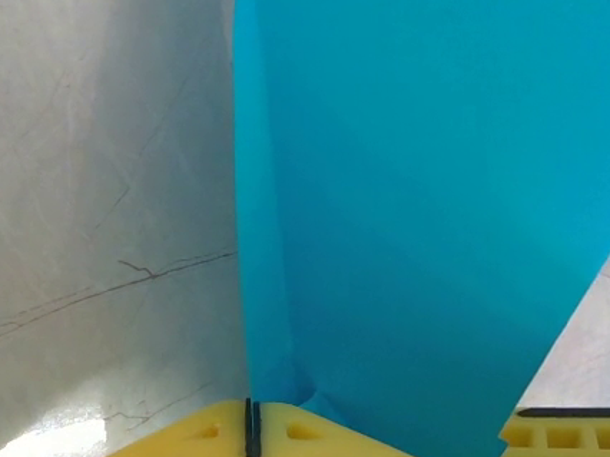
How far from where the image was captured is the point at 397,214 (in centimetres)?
11.4

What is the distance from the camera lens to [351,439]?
0.077 meters

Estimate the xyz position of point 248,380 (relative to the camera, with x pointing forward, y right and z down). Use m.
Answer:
(0.126, -0.013, 0.034)

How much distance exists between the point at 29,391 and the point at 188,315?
0.033 metres

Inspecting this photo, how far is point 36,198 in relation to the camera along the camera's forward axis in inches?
3.53

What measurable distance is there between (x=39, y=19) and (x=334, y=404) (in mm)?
96

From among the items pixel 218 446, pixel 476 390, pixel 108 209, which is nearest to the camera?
pixel 218 446

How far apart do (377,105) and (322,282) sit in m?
0.038

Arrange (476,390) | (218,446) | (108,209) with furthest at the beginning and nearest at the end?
(476,390)
(108,209)
(218,446)

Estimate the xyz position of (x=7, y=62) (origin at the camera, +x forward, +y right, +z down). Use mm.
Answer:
(84, -47, -26)

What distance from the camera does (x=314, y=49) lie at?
10.8 centimetres

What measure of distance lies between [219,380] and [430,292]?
0.048 metres

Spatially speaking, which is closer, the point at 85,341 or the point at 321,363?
the point at 85,341

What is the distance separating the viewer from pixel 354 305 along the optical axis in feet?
0.391

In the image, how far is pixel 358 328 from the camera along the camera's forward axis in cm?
12.0

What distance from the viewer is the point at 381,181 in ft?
0.369

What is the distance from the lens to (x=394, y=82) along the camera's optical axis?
108mm

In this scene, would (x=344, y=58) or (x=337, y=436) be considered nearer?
(x=337, y=436)

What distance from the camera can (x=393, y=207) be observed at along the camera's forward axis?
0.372 feet

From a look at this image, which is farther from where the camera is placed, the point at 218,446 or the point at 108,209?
the point at 108,209

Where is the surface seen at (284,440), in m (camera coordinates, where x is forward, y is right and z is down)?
(0.076, -0.003, 0.029)

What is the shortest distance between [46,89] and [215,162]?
1.38 inches
